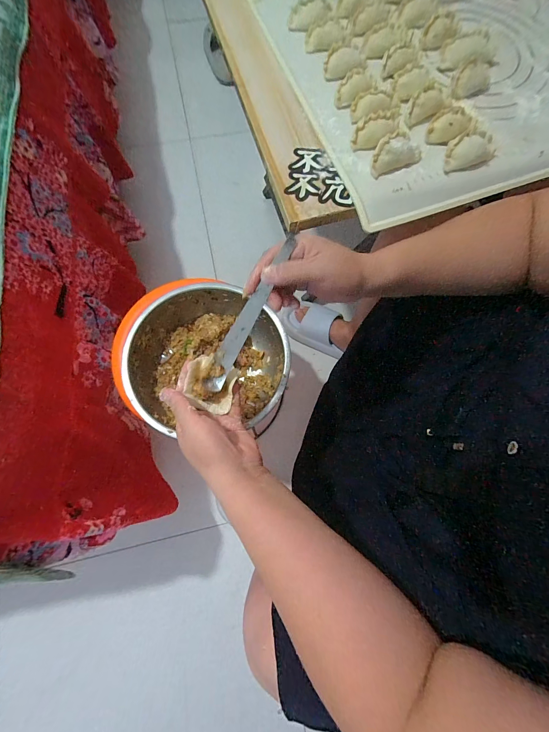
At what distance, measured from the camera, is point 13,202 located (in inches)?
16.80

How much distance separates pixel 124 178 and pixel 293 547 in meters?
1.042

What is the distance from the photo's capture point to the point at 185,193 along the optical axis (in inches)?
41.30

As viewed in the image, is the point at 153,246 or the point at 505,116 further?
the point at 153,246

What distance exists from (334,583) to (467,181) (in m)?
0.415

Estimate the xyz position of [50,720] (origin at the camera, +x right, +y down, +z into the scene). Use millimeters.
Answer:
(-457, 723, 611)

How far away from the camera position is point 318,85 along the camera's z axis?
357 millimetres

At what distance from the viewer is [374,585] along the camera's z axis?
0.237m

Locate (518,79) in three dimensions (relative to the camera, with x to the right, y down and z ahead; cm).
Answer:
(29.7, -34.9, 36.5)

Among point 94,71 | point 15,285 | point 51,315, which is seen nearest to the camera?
point 15,285

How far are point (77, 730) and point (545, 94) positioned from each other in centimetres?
132.1

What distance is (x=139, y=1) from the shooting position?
1.418 metres

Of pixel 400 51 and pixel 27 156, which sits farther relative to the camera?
pixel 27 156

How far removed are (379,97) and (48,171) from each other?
0.543m

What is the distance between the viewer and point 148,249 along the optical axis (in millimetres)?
1050

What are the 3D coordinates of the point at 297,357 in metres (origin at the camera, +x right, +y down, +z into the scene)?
(0.064, -0.023, 0.818)

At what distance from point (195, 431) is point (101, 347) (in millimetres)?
407

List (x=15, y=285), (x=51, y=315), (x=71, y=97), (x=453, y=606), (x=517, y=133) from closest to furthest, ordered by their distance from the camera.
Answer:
(x=453, y=606) → (x=517, y=133) → (x=15, y=285) → (x=51, y=315) → (x=71, y=97)

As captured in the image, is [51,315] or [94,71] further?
[94,71]

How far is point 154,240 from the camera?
1.031m

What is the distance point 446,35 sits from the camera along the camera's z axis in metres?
0.374

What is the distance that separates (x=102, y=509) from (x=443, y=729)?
45.5cm

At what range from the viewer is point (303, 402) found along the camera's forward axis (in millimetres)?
795
